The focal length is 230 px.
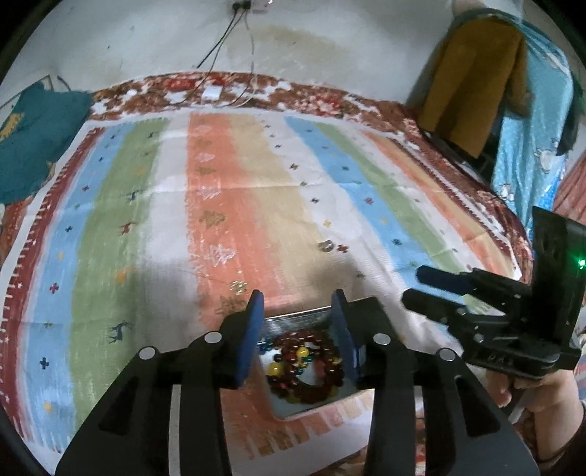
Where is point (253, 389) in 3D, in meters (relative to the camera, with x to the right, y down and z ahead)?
(-0.044, 0.151, 0.192)

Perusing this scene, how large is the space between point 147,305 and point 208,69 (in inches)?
39.85

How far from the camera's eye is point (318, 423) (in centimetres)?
17.8

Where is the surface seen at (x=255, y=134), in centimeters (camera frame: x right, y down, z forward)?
(-11.2, -29.2, 55.8)

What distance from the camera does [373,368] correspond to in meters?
0.067

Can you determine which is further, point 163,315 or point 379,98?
point 379,98

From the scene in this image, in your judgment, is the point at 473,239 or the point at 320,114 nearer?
the point at 473,239

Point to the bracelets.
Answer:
[307, 370]

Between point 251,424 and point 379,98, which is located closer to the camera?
point 251,424

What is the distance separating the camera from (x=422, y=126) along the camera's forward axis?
1.026 metres

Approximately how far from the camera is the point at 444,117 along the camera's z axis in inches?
37.19

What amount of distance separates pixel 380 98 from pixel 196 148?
46.25 inches

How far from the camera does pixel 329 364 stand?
217mm

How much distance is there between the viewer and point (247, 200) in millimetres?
379

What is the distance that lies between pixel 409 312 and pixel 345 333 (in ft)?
0.880

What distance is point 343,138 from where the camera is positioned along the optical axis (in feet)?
2.318

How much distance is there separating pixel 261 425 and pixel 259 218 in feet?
0.958

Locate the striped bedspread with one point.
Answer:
(154, 205)

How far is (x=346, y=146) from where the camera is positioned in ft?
2.174
